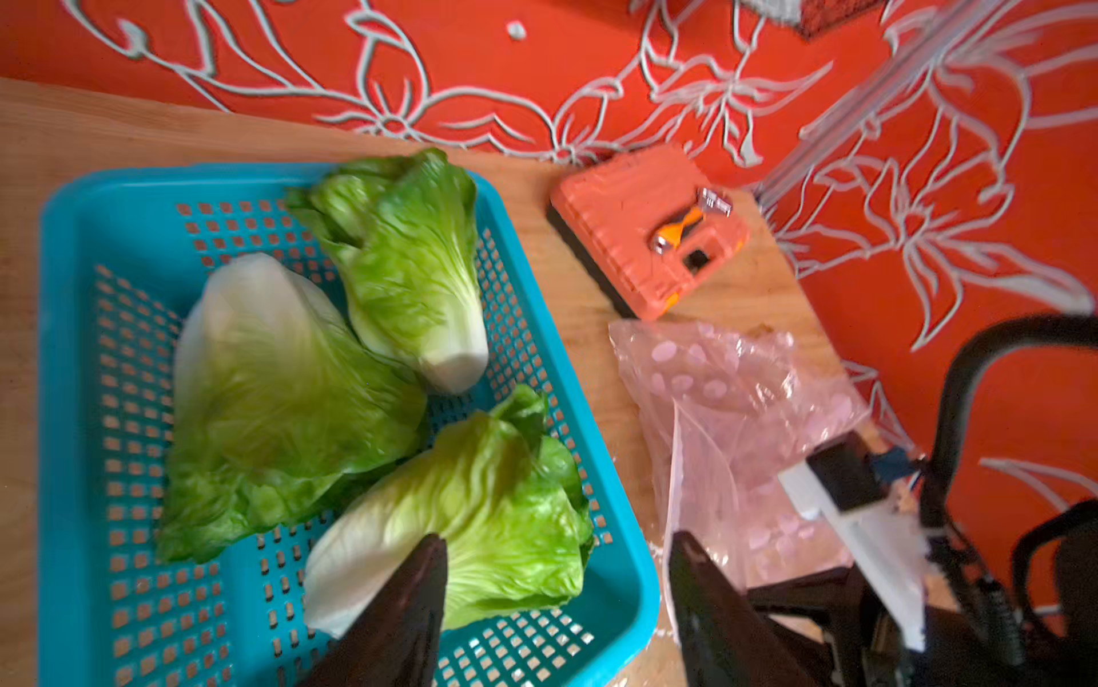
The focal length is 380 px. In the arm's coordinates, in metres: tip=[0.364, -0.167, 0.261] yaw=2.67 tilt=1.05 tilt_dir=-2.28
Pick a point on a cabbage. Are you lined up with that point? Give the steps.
Cabbage: at (390, 213)
Going straight down, the gripper lands at: (471, 562)
Gap right in the image ≈ -0.068 m
Gap up in the image ≈ 0.163 m
Image right, in the arm's axes = (cos(yaw), sin(yaw)) = (cos(2.67), sin(2.67)) = (-0.891, 0.454)
Image up, in the arm's axes = (-sin(yaw), cos(yaw)) = (-0.454, -0.891)
Move = gap right × image right + gap up × image up = -0.068 × (-0.891, 0.454) + 0.163 × (-0.454, -0.891) = (-0.013, -0.176) m
Target = tip + move = (0.364, -0.167) + (-0.013, -0.176) = (0.351, -0.343) m
Length of the move = √((-0.013)² + (-0.176)²) = 0.176 m
Lined up (within 0.02 m)? 0.176 ≥ 0.02, so no
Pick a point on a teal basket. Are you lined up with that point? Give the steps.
Teal basket: at (139, 621)
Going straight down, the gripper lands at: (471, 562)
Gap right in the image ≈ -0.136 m
Gap up in the image ≈ -0.021 m
Image right, in the arm's axes = (cos(yaw), sin(yaw)) = (cos(2.67), sin(2.67)) = (-0.891, 0.454)
Image up, in the arm's axes = (-sin(yaw), cos(yaw)) = (-0.454, -0.891)
Move = gap right × image right + gap up × image up = -0.136 × (-0.891, 0.454) + (-0.021) × (-0.454, -0.891) = (0.131, -0.043) m
Target = tip + move = (0.364, -0.167) + (0.131, -0.043) = (0.495, -0.210) m
Length of the move = √(0.131² + (-0.043)²) = 0.138 m
Lined up (within 0.02 m)? 0.138 ≥ 0.02, so no
